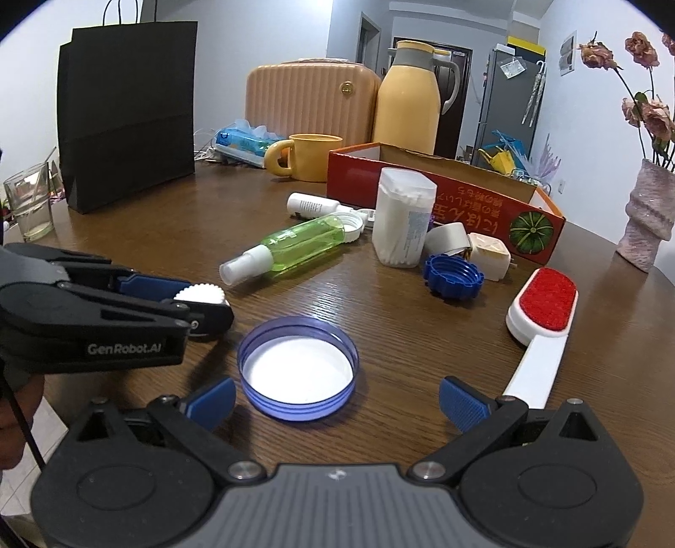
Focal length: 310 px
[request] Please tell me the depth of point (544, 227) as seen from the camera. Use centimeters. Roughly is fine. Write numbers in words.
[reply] thirty-two centimetres
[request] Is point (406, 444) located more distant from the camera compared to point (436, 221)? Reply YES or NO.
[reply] NO
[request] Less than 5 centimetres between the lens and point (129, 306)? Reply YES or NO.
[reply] NO
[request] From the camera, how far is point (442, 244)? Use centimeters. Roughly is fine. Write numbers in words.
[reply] twenty-eight centimetres
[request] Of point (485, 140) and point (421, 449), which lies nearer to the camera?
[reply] point (421, 449)
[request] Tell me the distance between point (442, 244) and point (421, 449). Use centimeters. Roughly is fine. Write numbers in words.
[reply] nineteen centimetres
